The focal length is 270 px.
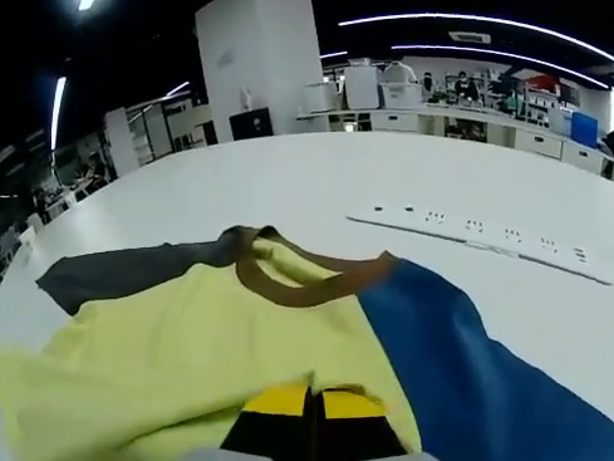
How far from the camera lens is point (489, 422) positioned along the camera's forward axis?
7.1cm

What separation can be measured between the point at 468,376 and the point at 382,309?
6.4 cm

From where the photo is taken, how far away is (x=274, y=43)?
7.008 ft

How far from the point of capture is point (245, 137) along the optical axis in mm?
2386

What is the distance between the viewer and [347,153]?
0.554 meters

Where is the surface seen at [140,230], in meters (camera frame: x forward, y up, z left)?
(0.367, 0.007, 0.268)

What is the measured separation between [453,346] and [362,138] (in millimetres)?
687

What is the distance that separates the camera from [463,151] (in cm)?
52.6

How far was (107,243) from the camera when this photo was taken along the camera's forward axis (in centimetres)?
35.3

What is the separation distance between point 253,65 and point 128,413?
2.765 m

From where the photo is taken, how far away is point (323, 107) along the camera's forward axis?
2.151 metres

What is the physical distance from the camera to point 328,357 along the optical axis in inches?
4.95

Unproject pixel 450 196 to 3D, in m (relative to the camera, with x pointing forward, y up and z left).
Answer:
(0.299, 0.047, -0.180)

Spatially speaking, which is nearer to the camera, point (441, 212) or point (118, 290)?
point (118, 290)

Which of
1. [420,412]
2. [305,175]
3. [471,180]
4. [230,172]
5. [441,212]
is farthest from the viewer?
[230,172]

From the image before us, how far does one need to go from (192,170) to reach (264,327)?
69.4 centimetres

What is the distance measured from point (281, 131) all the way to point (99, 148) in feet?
14.789

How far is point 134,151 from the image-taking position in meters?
4.727

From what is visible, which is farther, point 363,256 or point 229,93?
point 229,93

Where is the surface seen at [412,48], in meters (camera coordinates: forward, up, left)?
(4.526, 4.129, -2.272)

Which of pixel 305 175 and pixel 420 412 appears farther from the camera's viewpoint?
pixel 305 175

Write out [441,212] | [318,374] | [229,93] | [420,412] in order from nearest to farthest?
[420,412] < [318,374] < [441,212] < [229,93]

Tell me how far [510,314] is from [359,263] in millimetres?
119
